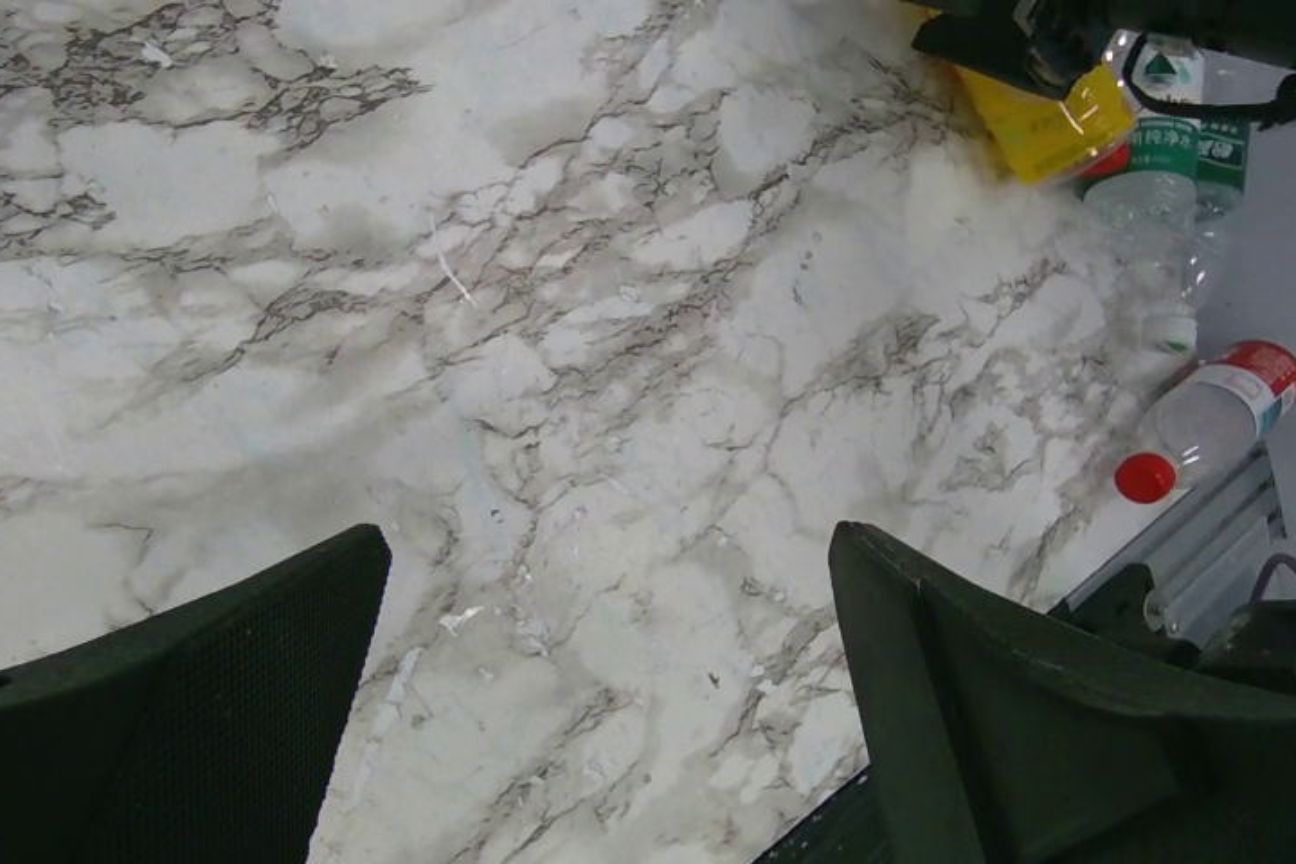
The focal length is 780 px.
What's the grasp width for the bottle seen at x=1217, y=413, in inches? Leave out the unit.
2.5
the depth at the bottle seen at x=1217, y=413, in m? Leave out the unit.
0.543
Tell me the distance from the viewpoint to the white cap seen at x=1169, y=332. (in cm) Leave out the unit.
59.6
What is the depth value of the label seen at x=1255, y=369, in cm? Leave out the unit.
55.8
